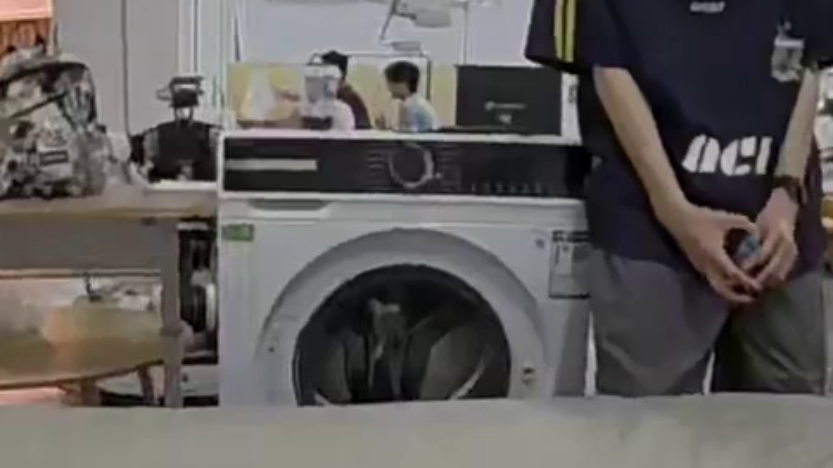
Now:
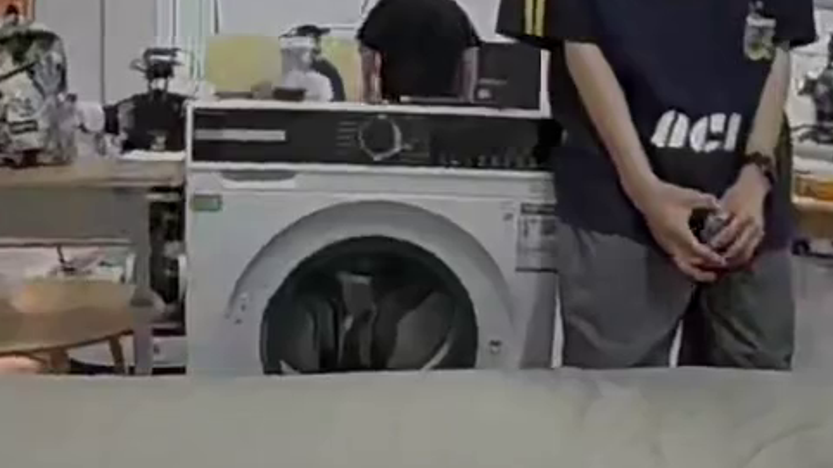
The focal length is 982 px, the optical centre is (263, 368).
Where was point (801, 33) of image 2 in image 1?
[828, 54]
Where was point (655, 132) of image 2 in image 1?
[687, 156]
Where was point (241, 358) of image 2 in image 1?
[273, 388]
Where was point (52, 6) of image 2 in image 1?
[74, 35]
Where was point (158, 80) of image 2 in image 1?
[183, 109]
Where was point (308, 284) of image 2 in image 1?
[340, 313]
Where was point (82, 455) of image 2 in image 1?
out of view
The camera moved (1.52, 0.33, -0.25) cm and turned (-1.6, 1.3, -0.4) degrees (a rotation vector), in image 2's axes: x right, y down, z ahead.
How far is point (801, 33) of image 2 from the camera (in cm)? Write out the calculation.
Match in image 1: (828, 54)
Lens distortion: too large to triangulate
Estimated depth ~ 126.4 cm
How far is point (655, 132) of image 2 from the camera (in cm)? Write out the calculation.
Match in image 1: (687, 156)
Lens distortion: too large to triangulate
Estimated depth ~ 128.6 cm
